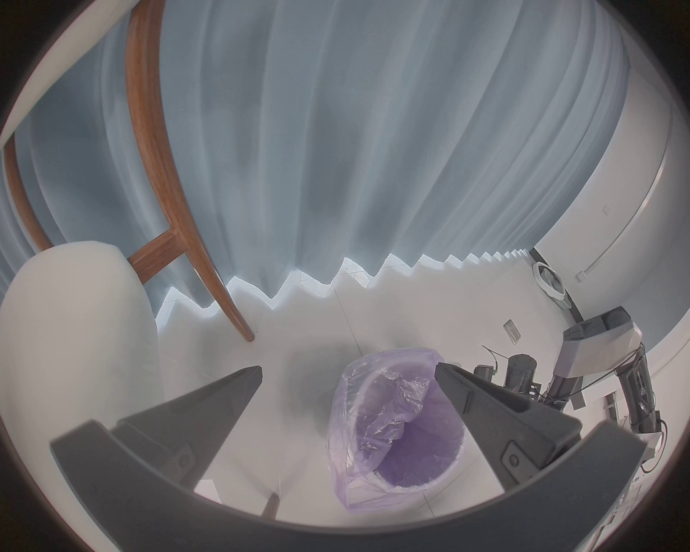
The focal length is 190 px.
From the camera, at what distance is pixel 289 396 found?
0.412m

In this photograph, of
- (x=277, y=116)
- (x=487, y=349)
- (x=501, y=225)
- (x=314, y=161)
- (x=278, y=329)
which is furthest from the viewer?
(x=501, y=225)

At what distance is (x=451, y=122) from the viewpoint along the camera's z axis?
303mm

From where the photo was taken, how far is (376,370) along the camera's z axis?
0.908 ft

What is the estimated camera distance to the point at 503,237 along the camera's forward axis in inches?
37.62

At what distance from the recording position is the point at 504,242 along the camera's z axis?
100.9cm

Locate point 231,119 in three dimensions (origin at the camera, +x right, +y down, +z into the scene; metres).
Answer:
(-0.172, -0.239, 0.201)

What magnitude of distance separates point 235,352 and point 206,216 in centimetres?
35.3

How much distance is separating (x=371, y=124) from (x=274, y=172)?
182mm

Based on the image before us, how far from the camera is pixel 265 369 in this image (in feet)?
1.438

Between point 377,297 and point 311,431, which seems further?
point 377,297

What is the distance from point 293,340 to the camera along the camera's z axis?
507 millimetres

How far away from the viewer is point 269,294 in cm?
51.6

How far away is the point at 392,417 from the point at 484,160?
2.218 feet

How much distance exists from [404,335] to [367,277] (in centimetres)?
25.7

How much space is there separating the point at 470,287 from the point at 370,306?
60.6 centimetres

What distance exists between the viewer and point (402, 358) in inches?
11.78

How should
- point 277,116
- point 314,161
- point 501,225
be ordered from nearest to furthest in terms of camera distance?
1. point 277,116
2. point 314,161
3. point 501,225

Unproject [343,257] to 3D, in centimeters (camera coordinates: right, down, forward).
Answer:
(-0.3, -5.5, 55.2)

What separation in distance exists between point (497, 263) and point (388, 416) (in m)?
1.390

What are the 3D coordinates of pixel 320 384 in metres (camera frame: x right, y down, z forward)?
(-0.064, 0.288, 0.452)

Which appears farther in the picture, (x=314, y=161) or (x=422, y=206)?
(x=422, y=206)

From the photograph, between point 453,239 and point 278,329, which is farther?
point 453,239
